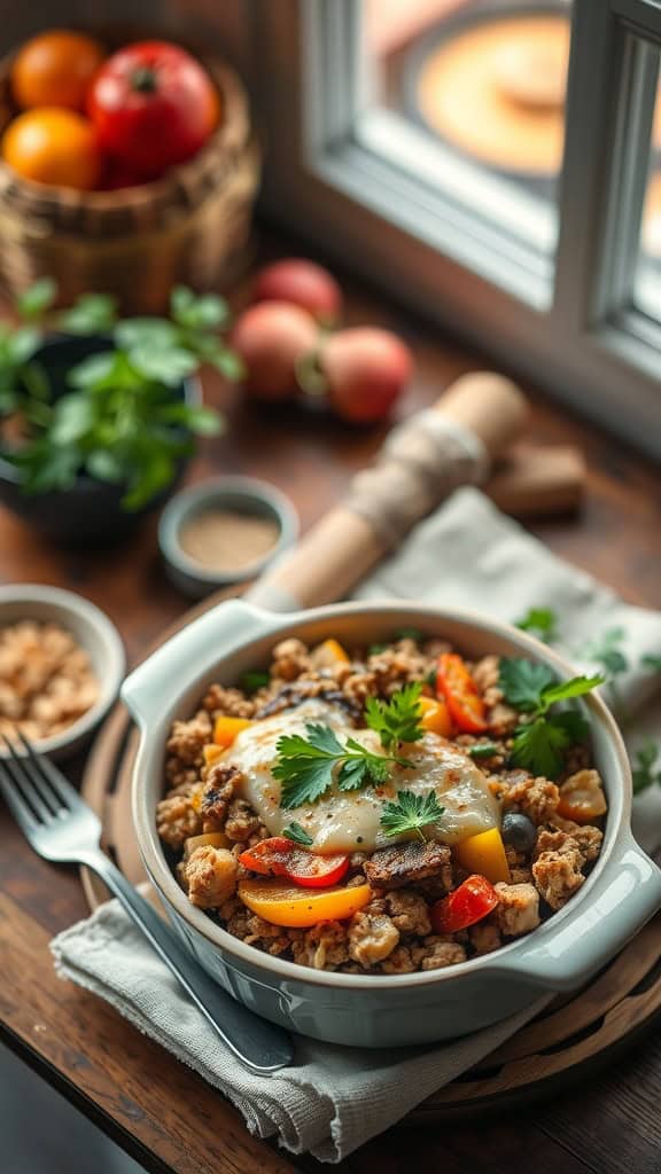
The real-world length of the red bell pepper slice @ (x=294, y=863) comes to approximately 3.8 cm.
The real-world length of the orange pepper slice @ (x=301, y=901) comes to approximately 4.5 cm.
For the ceramic bowl of ground spice @ (x=225, y=533), the width is 6.5 cm.
